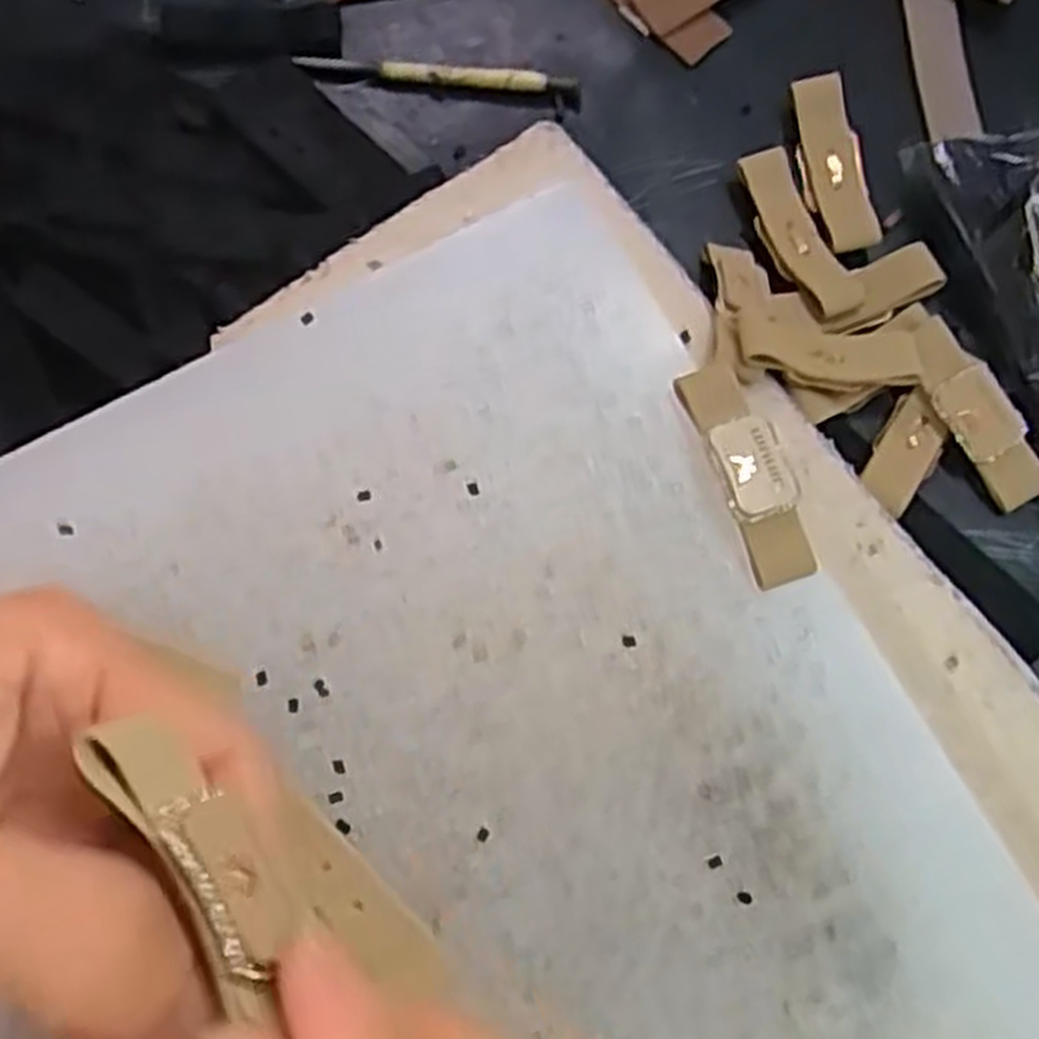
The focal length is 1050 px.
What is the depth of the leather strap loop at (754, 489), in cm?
26.7
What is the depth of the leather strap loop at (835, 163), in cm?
33.7
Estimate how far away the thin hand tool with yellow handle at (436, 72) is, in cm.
34.9
